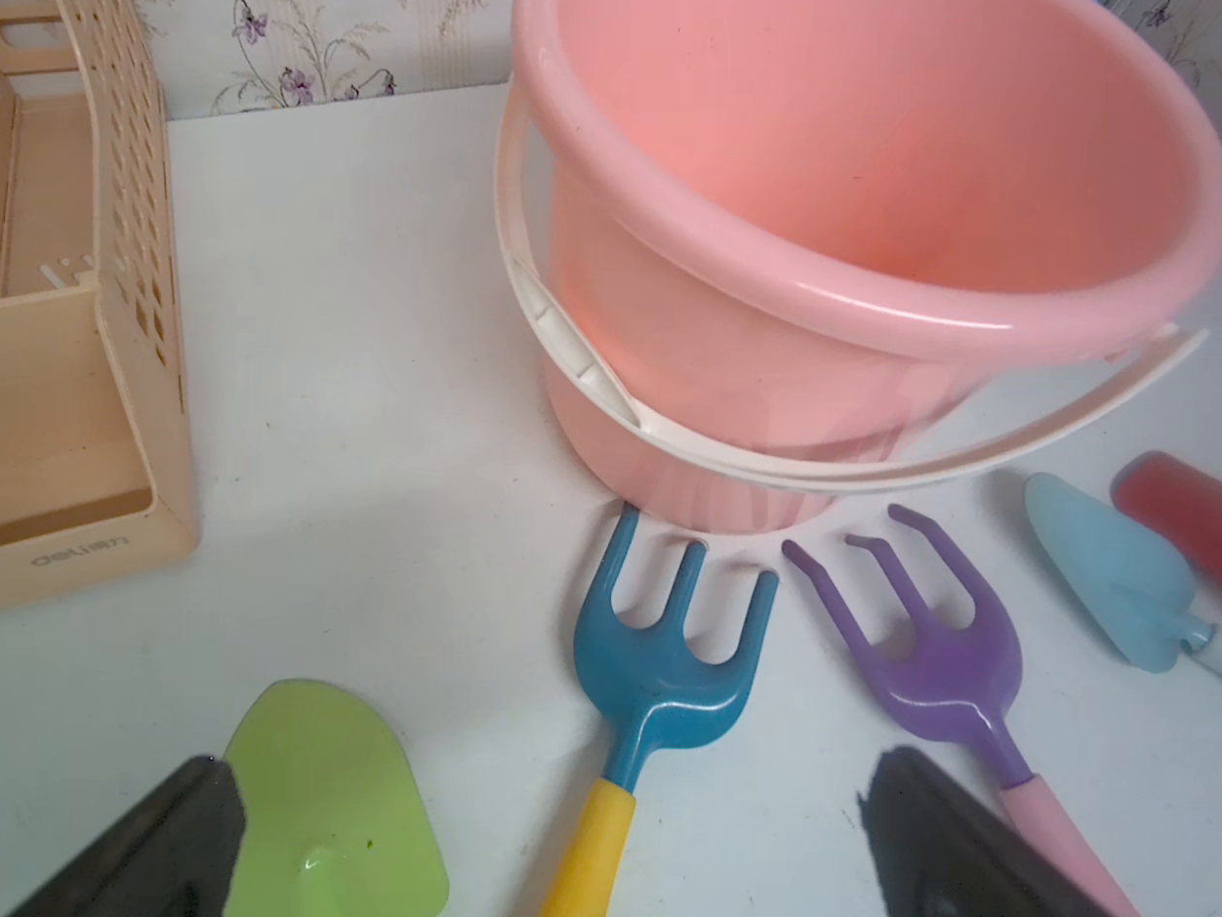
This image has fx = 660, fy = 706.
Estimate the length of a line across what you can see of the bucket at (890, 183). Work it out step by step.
Real size ≈ 22.1 cm
Opposite edges: (506, 267), (1172, 72)
Size in the image = √((1172 - 506)² + (267 - 72)²) = 694 px
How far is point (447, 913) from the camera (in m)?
0.227
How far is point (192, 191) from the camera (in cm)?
38.9
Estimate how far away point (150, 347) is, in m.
0.281
